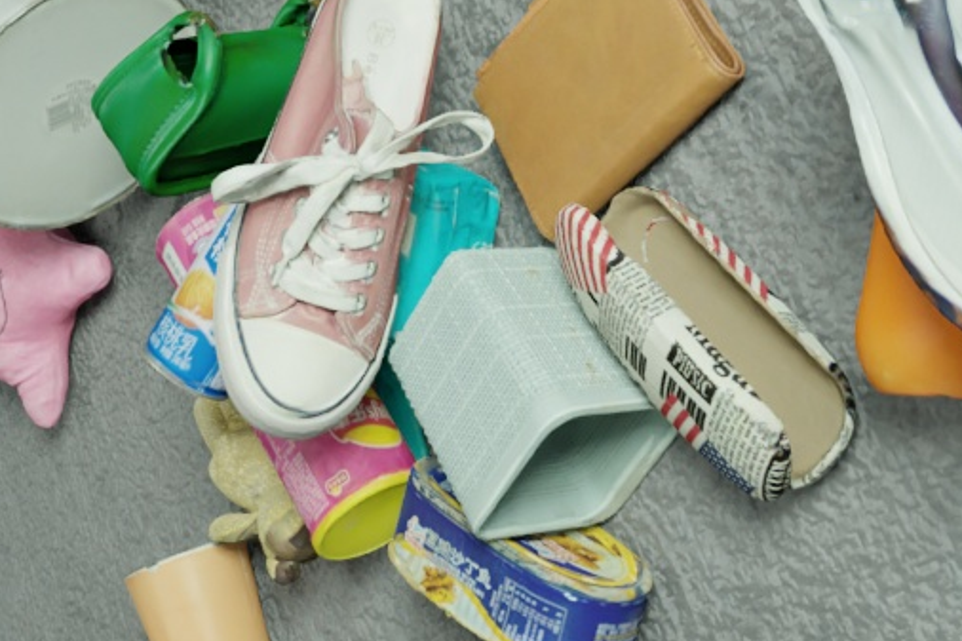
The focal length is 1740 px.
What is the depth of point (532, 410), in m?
0.78
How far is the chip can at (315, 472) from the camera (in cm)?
95.9
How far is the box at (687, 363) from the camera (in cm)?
75.3
